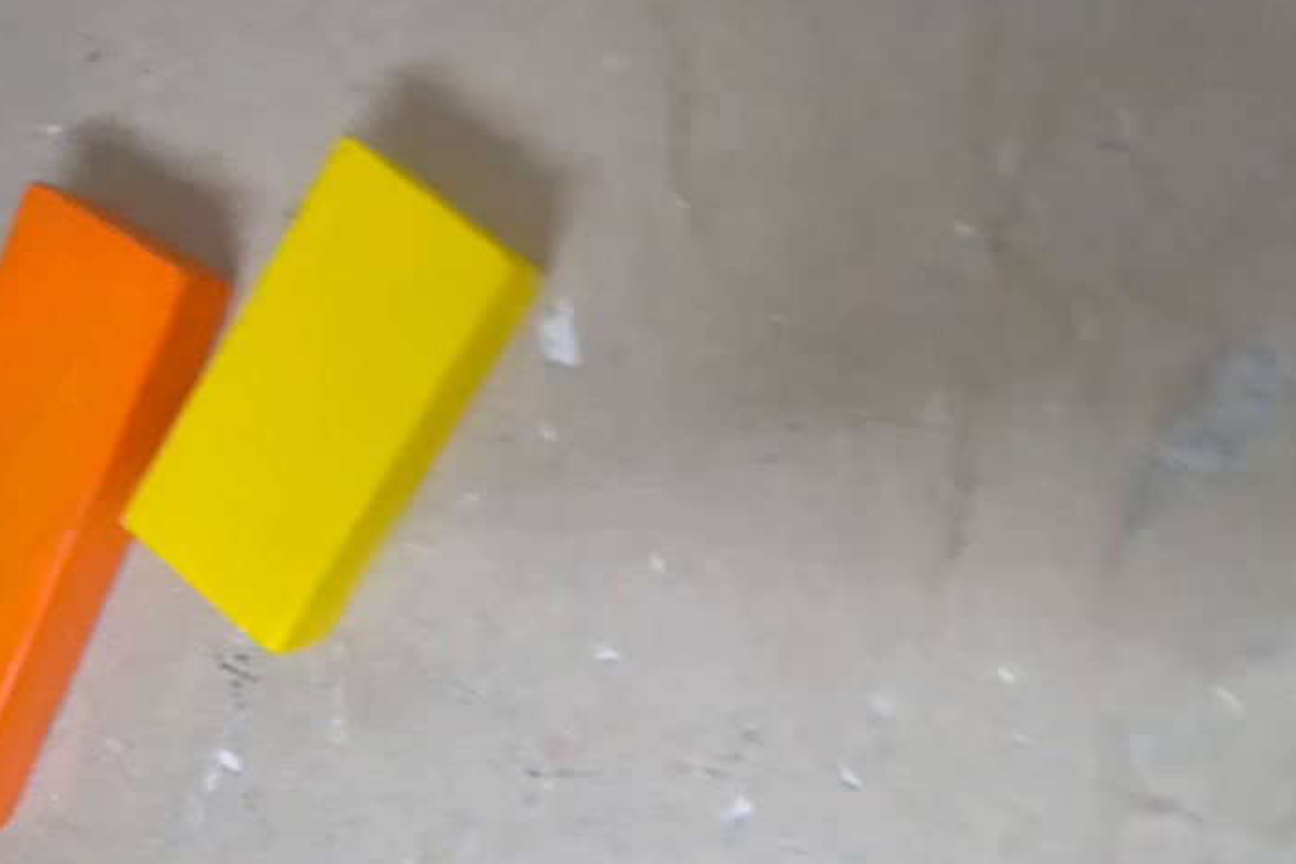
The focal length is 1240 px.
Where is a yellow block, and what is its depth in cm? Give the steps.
Pixel: (388, 304)
Edge pixels: (204, 596), (445, 206)
Size in pixels = √((445 - 204)² + (596 - 206)²) = 458 px
Actual size ≈ 6.0 cm
Depth = focal length · actual size / size in pixels = 1240 · 6.0 / 458 = 16.2 cm
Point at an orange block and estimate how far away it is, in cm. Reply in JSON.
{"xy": [95, 327], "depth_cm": 17.5}
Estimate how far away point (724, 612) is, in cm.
17.0
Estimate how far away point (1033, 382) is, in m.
0.160
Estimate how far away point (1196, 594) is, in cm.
15.6
